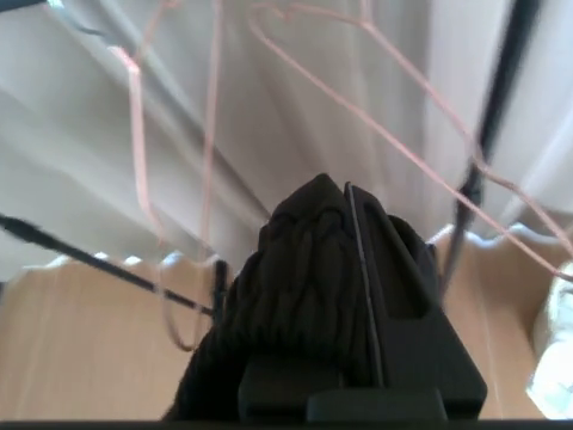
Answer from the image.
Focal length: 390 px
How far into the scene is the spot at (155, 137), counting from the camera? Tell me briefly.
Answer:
70.3 centimeters or so.
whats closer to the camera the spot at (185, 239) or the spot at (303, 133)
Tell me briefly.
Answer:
The spot at (303, 133) is nearer.
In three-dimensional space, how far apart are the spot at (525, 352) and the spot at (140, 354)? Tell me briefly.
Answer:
Approximately 124.3 centimeters.
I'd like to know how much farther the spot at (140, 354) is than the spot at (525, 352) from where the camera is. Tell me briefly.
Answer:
Depth difference is 34.0 centimeters.
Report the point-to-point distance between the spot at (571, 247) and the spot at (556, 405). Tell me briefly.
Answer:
Just about 52.4 centimeters.
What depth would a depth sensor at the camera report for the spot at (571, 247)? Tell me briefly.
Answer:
Looks like 106.9 centimeters.
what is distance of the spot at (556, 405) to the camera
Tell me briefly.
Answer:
It's about 73.7 centimeters away.
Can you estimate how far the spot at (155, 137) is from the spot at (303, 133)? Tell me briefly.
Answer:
Somewhere around 26.8 centimeters.
